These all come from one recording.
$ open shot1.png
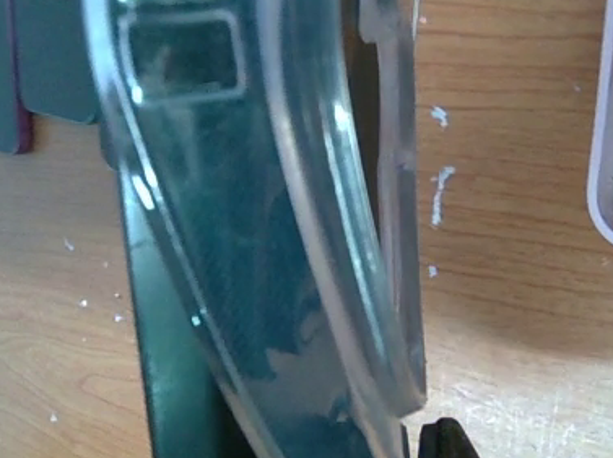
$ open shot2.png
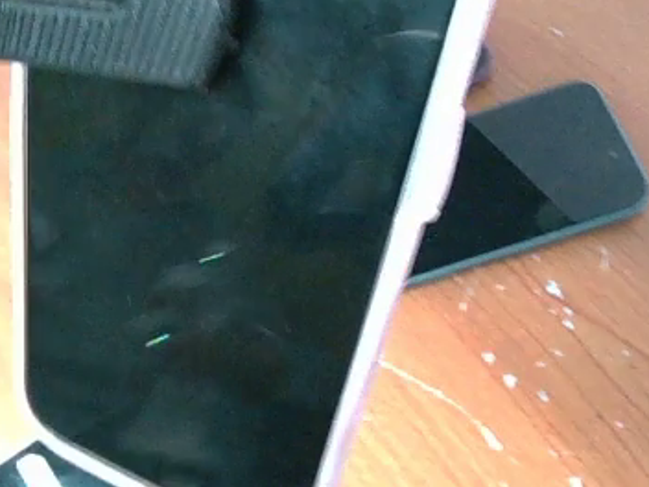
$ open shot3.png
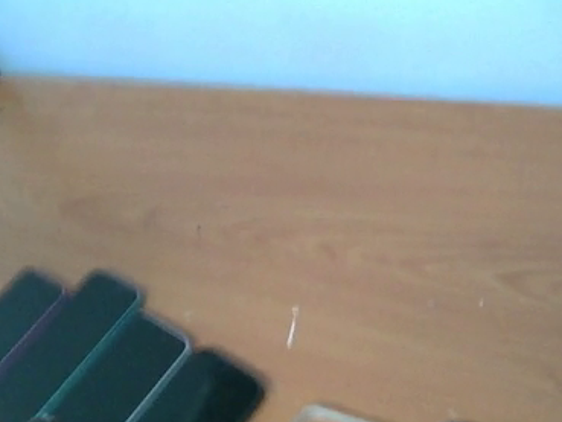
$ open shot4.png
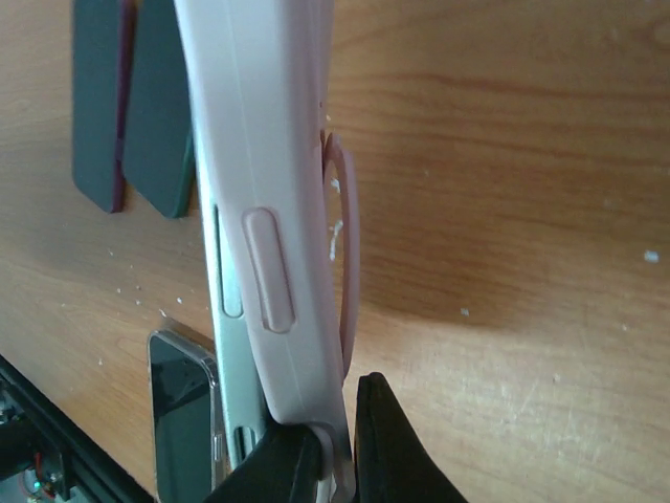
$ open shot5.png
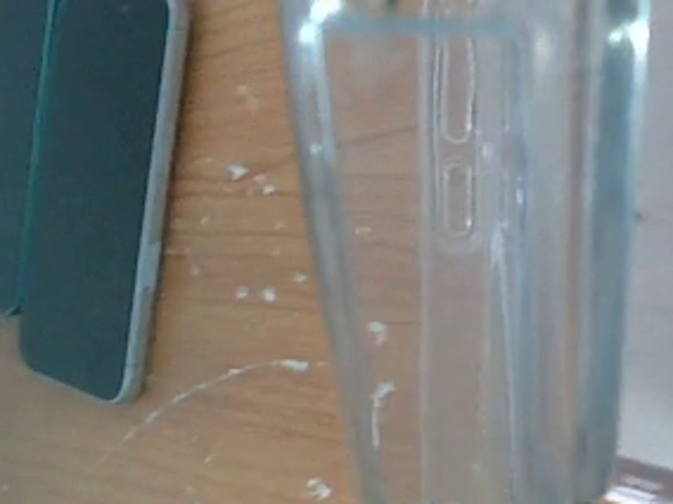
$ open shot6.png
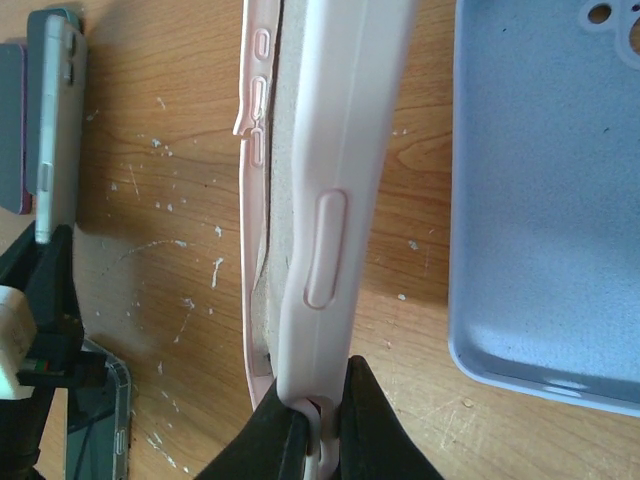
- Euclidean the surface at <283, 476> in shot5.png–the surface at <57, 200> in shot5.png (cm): 14
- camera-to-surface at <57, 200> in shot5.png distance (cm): 36
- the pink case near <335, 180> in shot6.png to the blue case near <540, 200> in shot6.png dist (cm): 12
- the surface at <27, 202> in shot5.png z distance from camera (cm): 38
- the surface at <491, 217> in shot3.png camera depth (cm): 46
